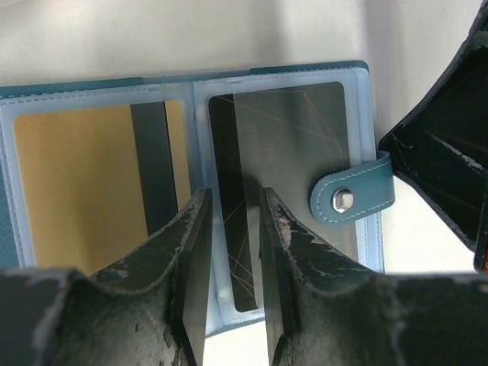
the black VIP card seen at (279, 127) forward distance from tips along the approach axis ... 0.025 meters.
